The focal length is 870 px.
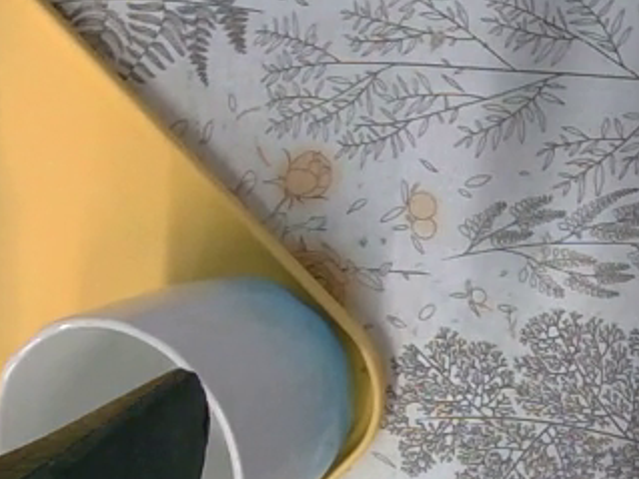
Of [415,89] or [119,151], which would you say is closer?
[415,89]

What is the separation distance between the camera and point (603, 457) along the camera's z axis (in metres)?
0.28

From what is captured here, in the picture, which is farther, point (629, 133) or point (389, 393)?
point (389, 393)

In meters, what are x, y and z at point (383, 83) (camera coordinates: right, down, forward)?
(0.023, -0.053, 0.300)

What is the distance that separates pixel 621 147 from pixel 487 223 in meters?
0.05

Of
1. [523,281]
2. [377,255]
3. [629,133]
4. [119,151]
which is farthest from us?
[119,151]

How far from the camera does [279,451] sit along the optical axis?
0.26 meters

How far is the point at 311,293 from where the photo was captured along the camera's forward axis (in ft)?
1.01

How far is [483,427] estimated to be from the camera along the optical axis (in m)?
0.30

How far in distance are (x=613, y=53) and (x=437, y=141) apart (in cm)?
6.5

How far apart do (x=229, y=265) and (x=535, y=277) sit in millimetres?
116

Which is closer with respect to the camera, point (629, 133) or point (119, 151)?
point (629, 133)

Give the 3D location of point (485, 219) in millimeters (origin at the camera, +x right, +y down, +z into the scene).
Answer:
(57, -7, 291)

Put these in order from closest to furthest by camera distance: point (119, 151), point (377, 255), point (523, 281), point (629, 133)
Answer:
point (629, 133), point (523, 281), point (377, 255), point (119, 151)

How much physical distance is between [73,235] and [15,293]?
41 millimetres

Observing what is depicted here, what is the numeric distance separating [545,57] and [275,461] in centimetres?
15.2

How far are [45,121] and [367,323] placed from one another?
152mm

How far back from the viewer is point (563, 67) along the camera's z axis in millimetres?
273

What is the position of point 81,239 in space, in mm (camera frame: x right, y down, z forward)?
(-93, 1, 363)

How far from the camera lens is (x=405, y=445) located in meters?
0.32

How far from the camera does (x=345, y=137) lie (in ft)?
1.01

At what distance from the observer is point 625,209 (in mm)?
270

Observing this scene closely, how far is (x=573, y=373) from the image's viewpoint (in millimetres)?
284
